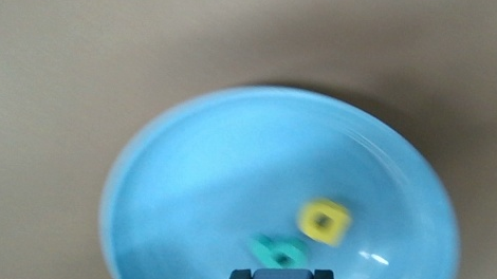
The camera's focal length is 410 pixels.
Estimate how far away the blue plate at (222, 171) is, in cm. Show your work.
Real size ≈ 18.8 cm
Edges: (100, 210), (453, 212)
Size in the image = √((453 − 100)² + (212 − 210)²) = 353 px
Distance = focal length × real size ÷ size in the image = 410 × 18.8 ÷ 353 = 21.8 cm
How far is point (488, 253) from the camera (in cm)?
25.0
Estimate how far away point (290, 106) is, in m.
0.206
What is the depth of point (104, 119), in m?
0.231
